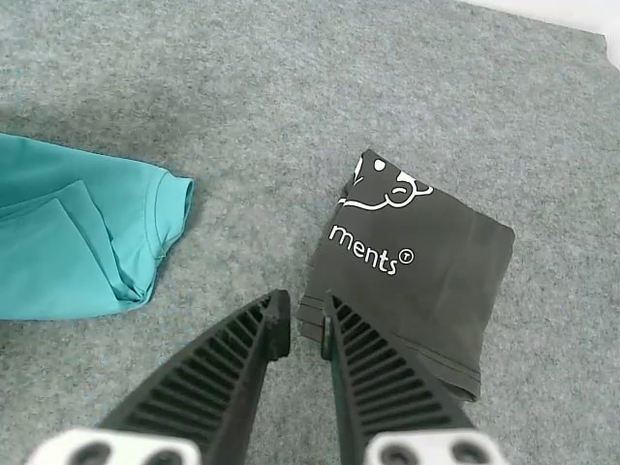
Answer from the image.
Tell me the distance between the camera and the folded dark shirt seen at [412, 281].
a. 25.5 inches b. 13.9 inches
-> b.
How much farther from the viewer is the spot at [248, 89] than the spot at [143, 251]?
a. 1.6 inches b. 11.9 inches c. 6.0 inches d. 3.1 inches
-> d.
Let me know the depth of the spot at [199, 74].
a. 27.7 inches b. 15.3 inches c. 50.3 inches d. 8.4 inches
-> b.
How far away does the spot at [41, 209] sit from the point where this was shot?
a. 6.6 inches b. 12.1 inches c. 3.6 inches
-> b.
